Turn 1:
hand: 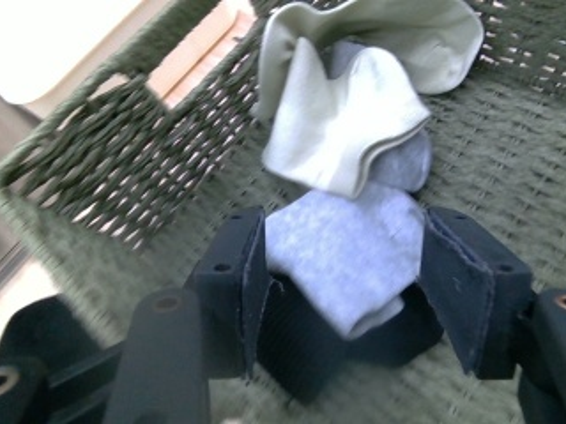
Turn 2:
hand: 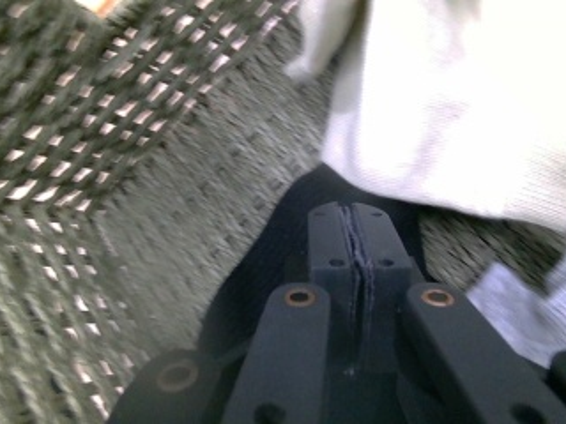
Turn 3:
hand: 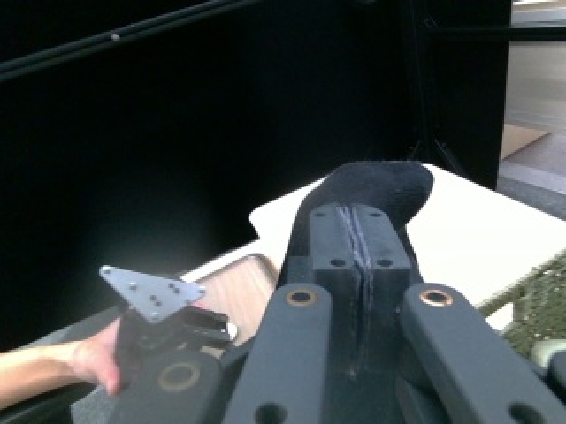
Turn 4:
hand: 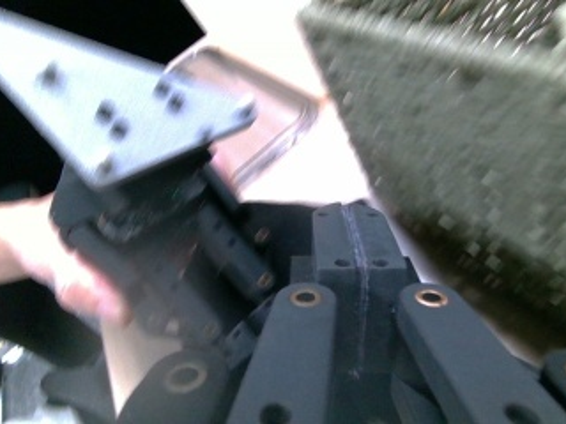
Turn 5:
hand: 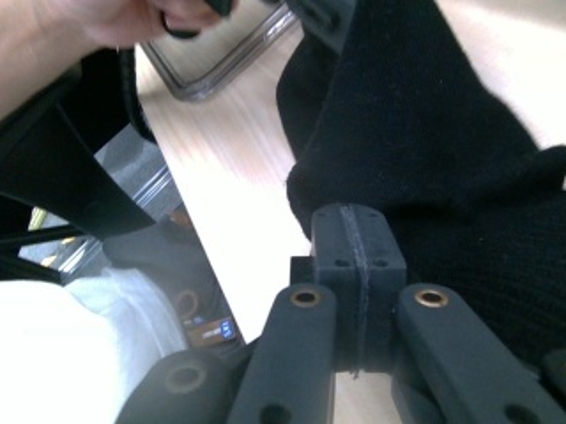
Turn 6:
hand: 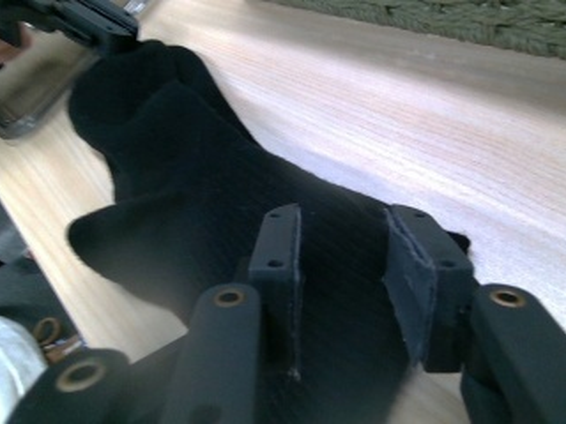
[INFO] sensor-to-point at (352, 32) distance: 19.1 cm.
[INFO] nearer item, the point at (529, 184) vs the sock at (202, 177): The point at (529, 184).
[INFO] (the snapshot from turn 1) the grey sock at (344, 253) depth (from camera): 18.9 cm.
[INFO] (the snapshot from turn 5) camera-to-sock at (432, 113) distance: 12.8 cm.
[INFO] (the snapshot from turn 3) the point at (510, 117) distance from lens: 166.1 cm.
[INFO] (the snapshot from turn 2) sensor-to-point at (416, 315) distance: 6.6 cm.
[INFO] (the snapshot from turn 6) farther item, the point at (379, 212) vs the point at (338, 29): The point at (338, 29).
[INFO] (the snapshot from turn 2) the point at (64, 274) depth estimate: 15.9 cm.
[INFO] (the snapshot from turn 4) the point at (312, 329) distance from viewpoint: 6.1 cm.
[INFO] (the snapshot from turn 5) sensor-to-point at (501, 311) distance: 8.0 cm.
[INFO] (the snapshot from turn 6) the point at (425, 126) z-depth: 15.0 cm.
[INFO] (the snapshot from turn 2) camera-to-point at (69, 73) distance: 13.5 cm.
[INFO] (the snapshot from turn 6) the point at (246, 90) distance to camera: 20.7 cm.
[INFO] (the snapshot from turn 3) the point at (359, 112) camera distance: 154.0 cm.
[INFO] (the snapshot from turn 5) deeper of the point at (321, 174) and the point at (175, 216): The point at (175, 216).
